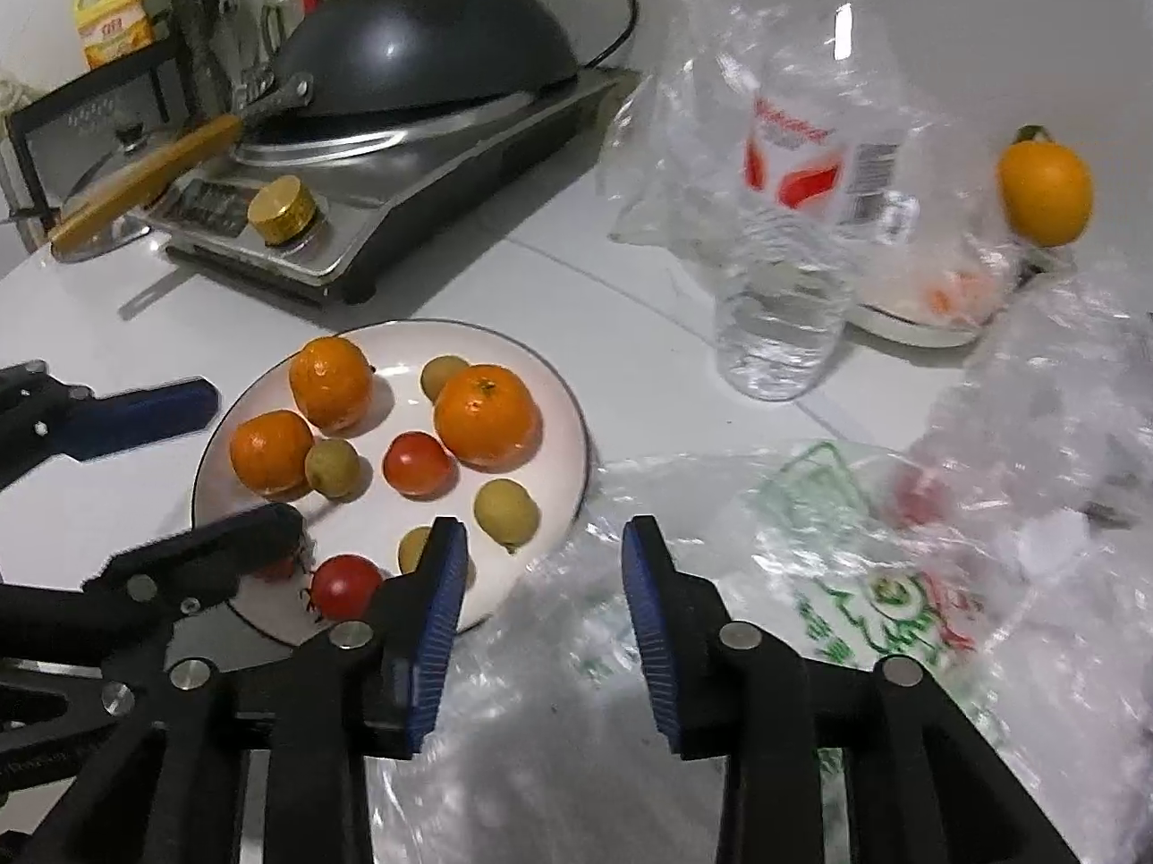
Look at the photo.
For a 5.1 centimetres opening, is the red tomato at [414, 465] narrow enough?
A) No
B) Yes
-> B
Which of the two, the stove at [389, 179] or the orange at [329, 376], is further from the camera?
A) the stove
B) the orange
-> A
